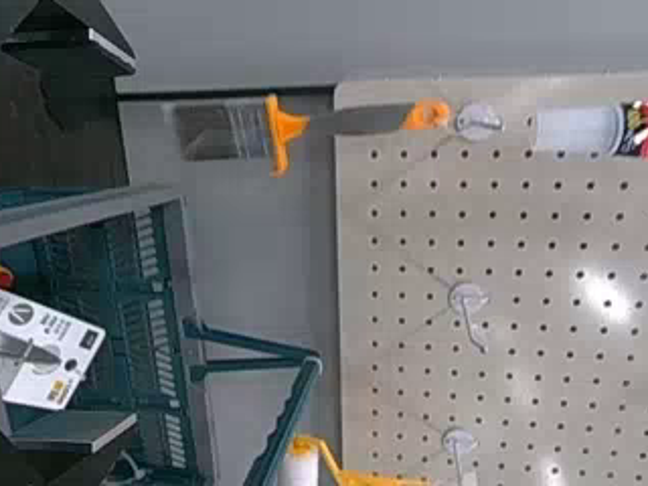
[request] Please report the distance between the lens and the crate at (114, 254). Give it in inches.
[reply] 15.6 inches
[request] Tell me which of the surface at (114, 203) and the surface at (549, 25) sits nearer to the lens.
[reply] The surface at (114, 203)
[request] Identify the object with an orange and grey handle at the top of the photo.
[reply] It looks like a wide paintbrush hanging from a hook.
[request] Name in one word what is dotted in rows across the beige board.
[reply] Holes
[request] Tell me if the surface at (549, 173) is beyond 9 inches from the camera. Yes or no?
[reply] Yes
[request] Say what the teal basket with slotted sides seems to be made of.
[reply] Hard plastic
